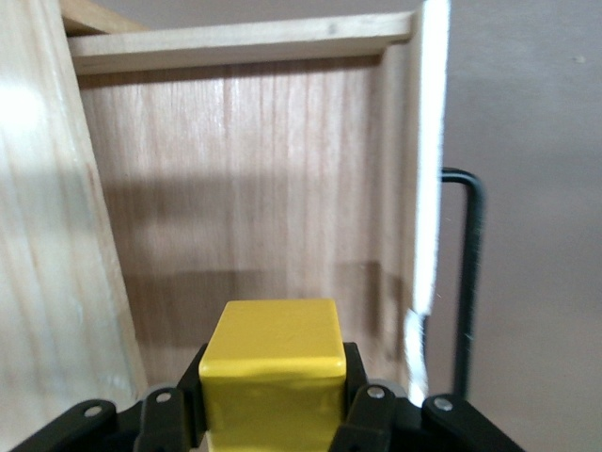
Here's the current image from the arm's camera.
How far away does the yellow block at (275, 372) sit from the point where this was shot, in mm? Around 117 millimeters.
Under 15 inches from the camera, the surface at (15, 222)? Yep.
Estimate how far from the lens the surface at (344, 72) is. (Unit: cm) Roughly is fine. About 19 centimeters from the camera.
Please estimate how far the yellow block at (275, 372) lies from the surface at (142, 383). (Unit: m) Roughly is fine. Close to 0.11 meters.
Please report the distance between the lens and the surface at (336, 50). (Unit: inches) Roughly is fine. Depth: 7 inches.
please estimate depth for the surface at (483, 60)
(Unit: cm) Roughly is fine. Depth: 31 centimeters.
